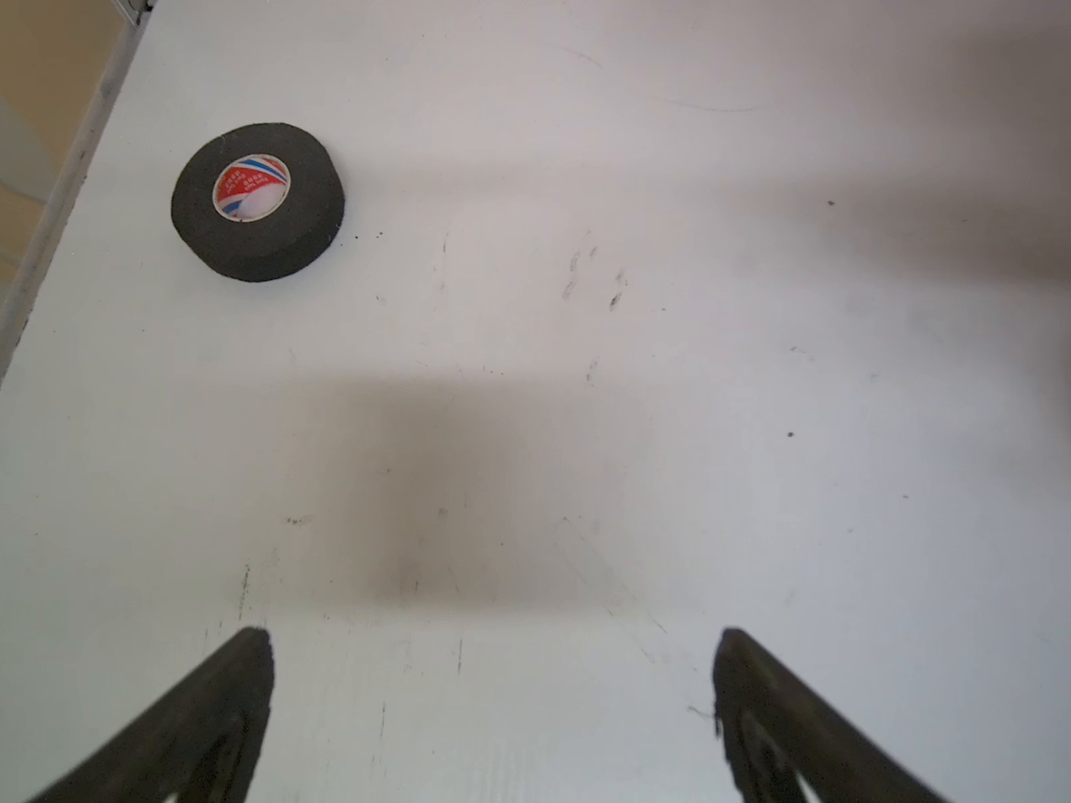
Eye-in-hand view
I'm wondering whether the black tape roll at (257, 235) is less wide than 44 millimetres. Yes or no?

no

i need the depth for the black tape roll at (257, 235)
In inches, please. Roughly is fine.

9 inches

